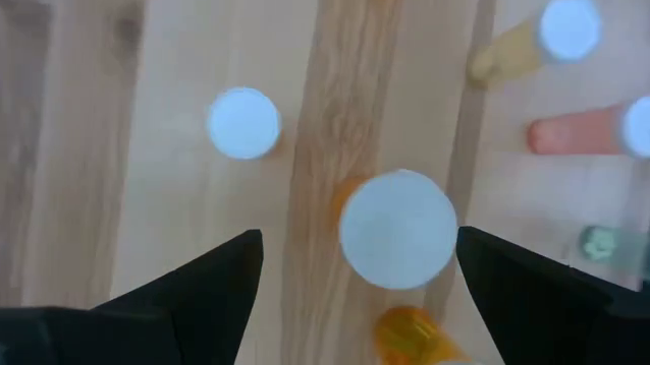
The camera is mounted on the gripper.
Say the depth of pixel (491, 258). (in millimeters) 86 millimeters.
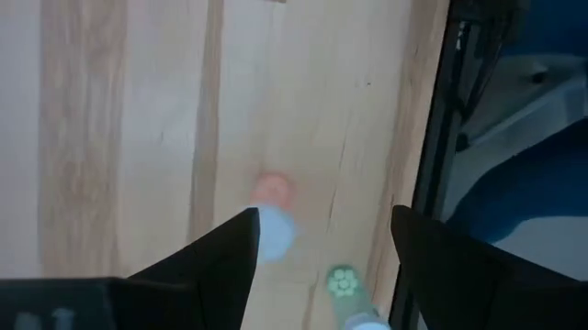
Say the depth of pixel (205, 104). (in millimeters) 182 millimeters.
